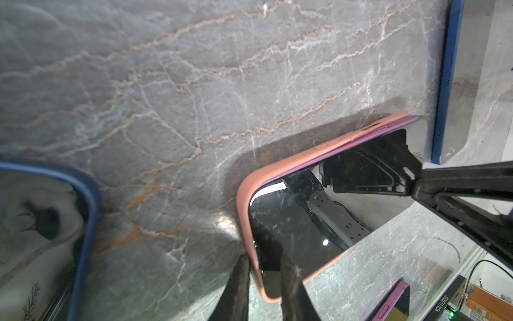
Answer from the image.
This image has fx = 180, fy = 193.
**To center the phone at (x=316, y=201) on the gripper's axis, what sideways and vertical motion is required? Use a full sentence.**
To aim the arm at the phone at (x=316, y=201), jog it 1.2 inches right and 0.9 inches up.

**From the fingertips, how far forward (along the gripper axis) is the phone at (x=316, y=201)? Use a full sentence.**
Moving straight along its axis, the tool tip reaches the level of the phone at (x=316, y=201) after 0.7 inches.

